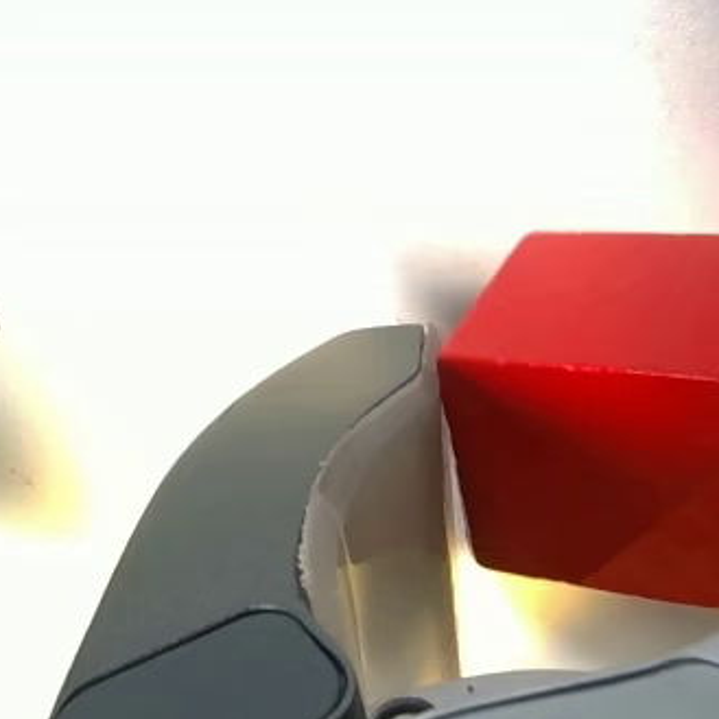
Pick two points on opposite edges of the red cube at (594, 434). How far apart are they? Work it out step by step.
True span ≈ 5.4 cm
Edge pixels: (573, 584), (623, 233)
Span in the image = √((623 - 573)² + (584 - 233)²) = 355 px
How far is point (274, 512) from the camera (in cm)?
8.4
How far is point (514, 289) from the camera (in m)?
0.12
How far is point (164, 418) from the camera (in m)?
0.21
